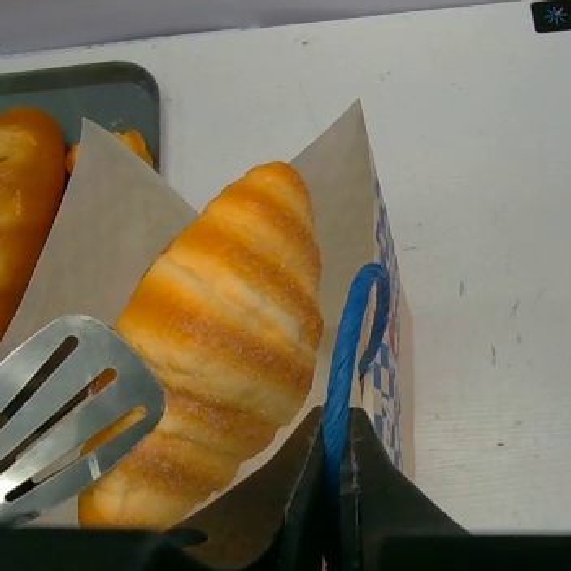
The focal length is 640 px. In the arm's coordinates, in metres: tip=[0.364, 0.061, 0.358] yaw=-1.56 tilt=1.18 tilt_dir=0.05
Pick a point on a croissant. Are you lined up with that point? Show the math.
Croissant: pixel (222, 318)
Where the gripper would land if lowered vertically: (397, 505)
Error right in the picture ≈ -0.039 m
Error up in the picture ≈ 0.036 m
Picture right, in the arm's axes = (cos(yaw), sin(yaw)) = (cos(-1.56), sin(-1.56)) = (0.011, -1.000)
Picture up, in the arm's axes = (-sin(yaw), cos(yaw)) = (1.000, 0.011)
Move = error right · picture right + error up · picture up = -0.039 · (0.011, -1.000) + 0.036 · (1.000, 0.011) = (0.036, 0.039) m
Target = tip + move = (0.364, 0.061) + (0.036, 0.039) = (0.400, 0.100) m
Distance to move = √(0.036² + 0.039²) = 0.053 m
Lined up (within 0.02 m)? 0.053 ≥ 0.02, so no
